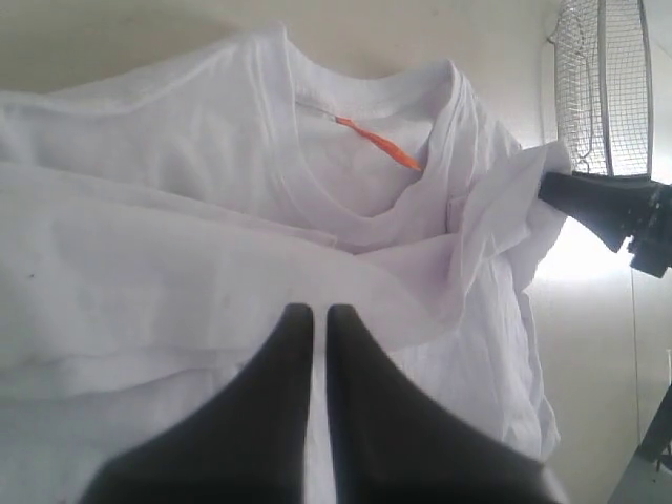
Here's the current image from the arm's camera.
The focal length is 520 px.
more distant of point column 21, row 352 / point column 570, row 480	point column 570, row 480
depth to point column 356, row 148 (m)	0.294
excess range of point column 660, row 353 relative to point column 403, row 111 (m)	0.606
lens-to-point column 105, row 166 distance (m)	0.178
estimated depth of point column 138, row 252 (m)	0.186
